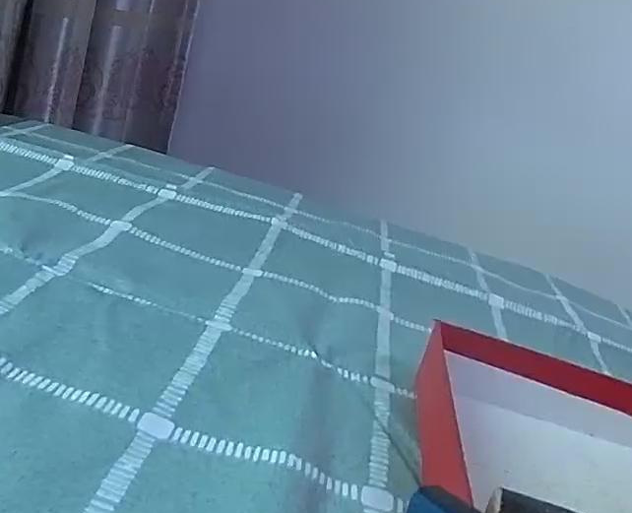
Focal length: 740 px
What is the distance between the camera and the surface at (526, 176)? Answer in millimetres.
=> The depth is 1173 mm.
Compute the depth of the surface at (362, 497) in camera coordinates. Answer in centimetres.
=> Roughly 25.5 cm from the viewpoint.
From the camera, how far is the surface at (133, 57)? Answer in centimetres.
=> That's 124.9 cm.
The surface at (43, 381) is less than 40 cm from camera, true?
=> yes
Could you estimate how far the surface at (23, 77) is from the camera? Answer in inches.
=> Its depth is about 38.2 in.
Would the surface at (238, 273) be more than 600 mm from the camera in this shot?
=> no
